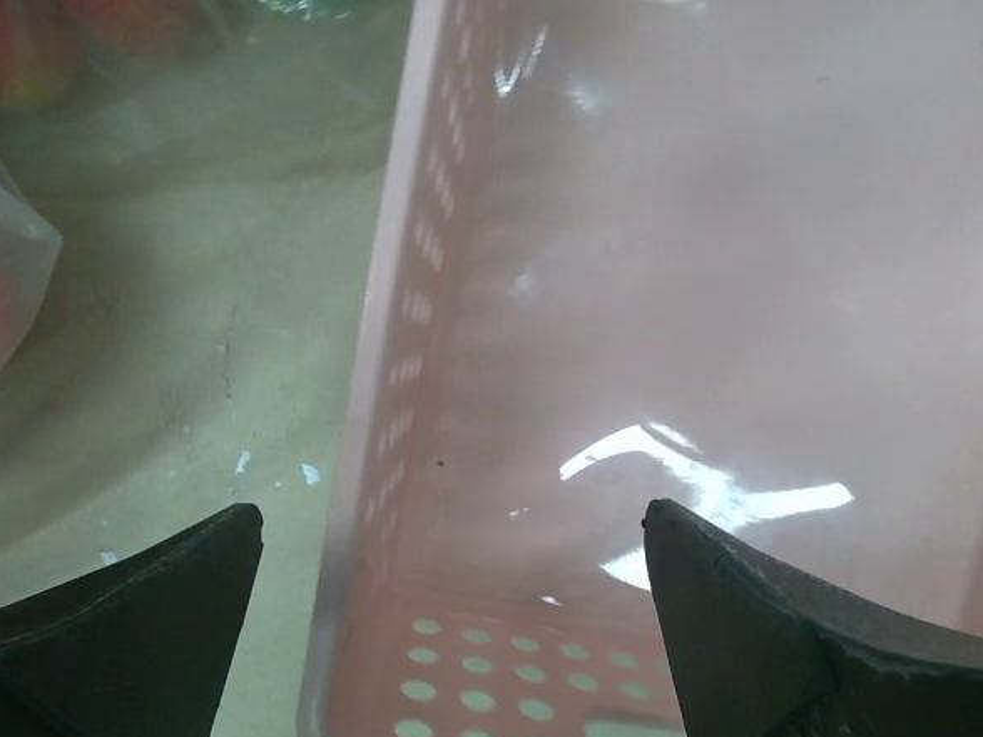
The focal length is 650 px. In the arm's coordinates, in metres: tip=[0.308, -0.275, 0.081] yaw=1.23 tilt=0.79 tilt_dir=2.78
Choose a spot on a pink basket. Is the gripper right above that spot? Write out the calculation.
Pink basket: at (696, 246)
Going straight down, the gripper lands at: (454, 476)
Offset right in the picture ~ 0.076 m
Offset up in the picture ~ 0.073 m
Picture right, in the arm's axes = (cos(yaw), sin(yaw)) = (cos(1.23), sin(1.23)) = (0.334, 0.942)
Picture up, in the arm's axes = (-sin(yaw), cos(yaw)) = (-0.942, 0.334)
Move = offset right * picture right + offset up * picture up = 0.076 * (0.334, 0.942) + 0.073 * (-0.942, 0.334) = (-0.043, 0.096) m
New position = tip + move = (0.308, -0.275) + (-0.043, 0.096) = (0.265, -0.179) m
Distance to move = sqrt((-0.043)**2 + 0.096**2) = 0.105 m
Lined up (within 0.02 m)? 0.105 >= 0.02, so no
